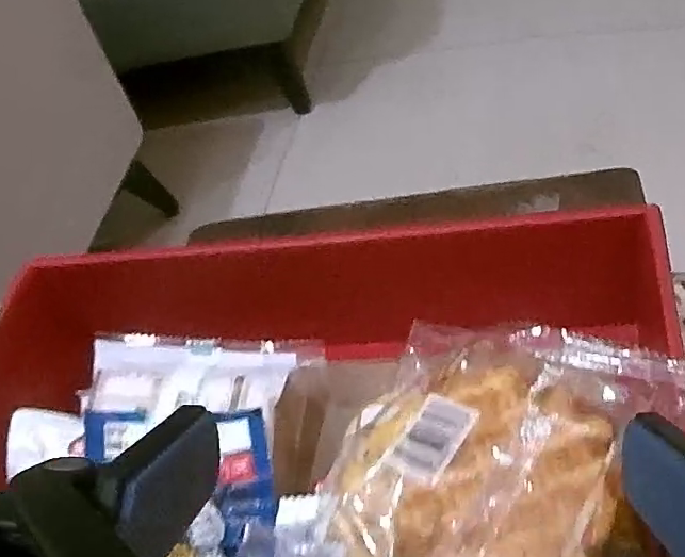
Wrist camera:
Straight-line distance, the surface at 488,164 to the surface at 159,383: 0.590 m.
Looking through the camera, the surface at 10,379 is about 0.334 m away.
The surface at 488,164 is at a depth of 0.827 m.
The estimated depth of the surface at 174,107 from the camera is 1.064 m.
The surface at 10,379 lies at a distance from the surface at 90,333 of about 0.057 m.
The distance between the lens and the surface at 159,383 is 0.307 m.
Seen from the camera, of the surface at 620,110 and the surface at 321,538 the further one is the surface at 620,110.
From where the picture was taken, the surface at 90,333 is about 0.382 m away.
